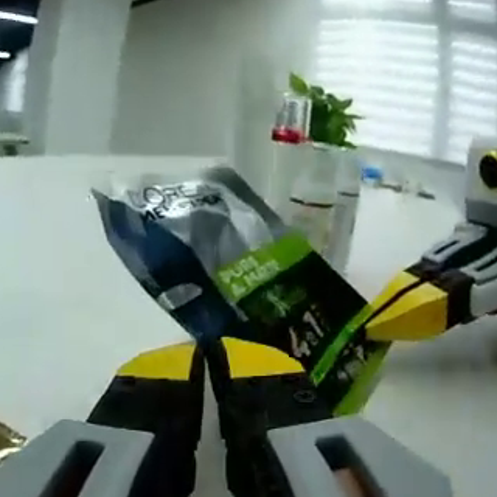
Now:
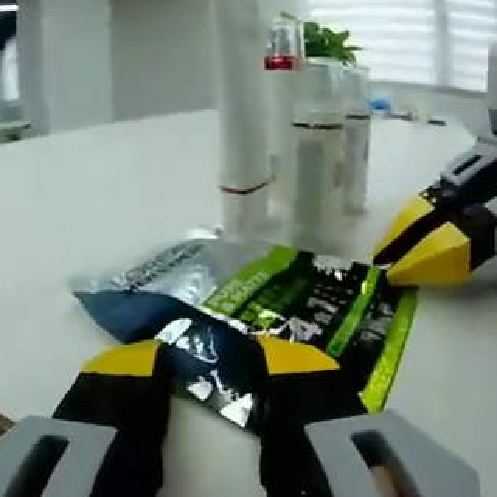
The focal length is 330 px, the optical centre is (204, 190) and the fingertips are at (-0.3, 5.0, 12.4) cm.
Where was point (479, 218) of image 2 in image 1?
[456, 278]
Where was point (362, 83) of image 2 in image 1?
[356, 163]
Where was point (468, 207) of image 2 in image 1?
[446, 271]
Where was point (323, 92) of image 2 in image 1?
[320, 172]
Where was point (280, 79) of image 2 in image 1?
[283, 152]
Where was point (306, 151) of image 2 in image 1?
[299, 221]
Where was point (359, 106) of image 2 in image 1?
[351, 185]
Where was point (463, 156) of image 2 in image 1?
[442, 242]
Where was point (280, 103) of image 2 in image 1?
[281, 173]
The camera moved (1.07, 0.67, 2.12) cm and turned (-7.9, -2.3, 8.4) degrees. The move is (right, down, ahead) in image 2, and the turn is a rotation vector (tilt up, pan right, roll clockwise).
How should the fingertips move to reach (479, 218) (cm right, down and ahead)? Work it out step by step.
In image 1: (456, 278)
Lens distortion: too large to triangulate
Depth ≈ 13.0 cm
Right of the camera ≈ 14.6 cm
Down from the camera ≈ 1.5 cm
Offset = (right, down, depth) − fingertips = (14.6, 1.5, 13.0) − (-0.3, 5.0, 12.4) = (14.9, -3.5, 0.6) cm
Between the fingers? no
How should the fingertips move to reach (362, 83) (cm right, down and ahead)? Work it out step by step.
In image 1: (356, 163)
Lens distortion: too large to triangulate
Depth ≈ 23.1 cm
Right of the camera ≈ 12.6 cm
Down from the camera ≈ -8.6 cm
Offset = (right, down, depth) − fingertips = (12.6, -8.6, 23.1) − (-0.3, 5.0, 12.4) = (12.9, -13.6, 10.7) cm
Between the fingers? no
